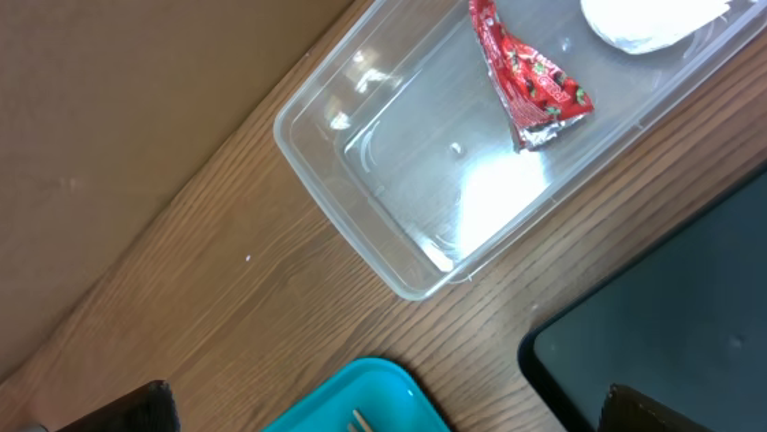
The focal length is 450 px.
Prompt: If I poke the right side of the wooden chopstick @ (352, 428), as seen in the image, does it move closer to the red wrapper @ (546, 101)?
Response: No

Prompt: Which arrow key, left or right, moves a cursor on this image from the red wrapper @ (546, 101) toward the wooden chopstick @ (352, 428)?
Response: Left

